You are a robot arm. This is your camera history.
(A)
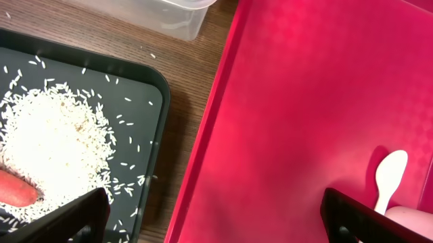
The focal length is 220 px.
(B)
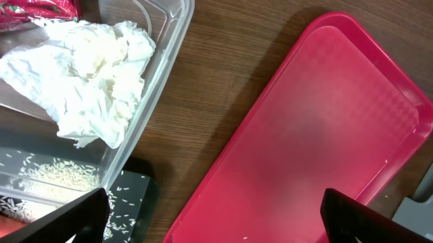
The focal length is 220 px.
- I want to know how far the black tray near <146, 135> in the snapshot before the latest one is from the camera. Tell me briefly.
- Approximately 21.6 cm.
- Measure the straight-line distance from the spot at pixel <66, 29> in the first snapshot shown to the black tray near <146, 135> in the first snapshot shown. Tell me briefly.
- Around 12.4 cm, point to point.
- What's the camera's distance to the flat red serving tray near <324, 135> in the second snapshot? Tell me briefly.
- Estimated at 32.3 cm.
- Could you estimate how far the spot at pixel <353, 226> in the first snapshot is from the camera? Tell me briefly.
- Approximately 7.4 cm.
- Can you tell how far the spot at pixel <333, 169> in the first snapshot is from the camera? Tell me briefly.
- 24.6 cm, roughly.
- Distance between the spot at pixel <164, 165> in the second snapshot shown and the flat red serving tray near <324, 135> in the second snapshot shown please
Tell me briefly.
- approx 23.4 cm
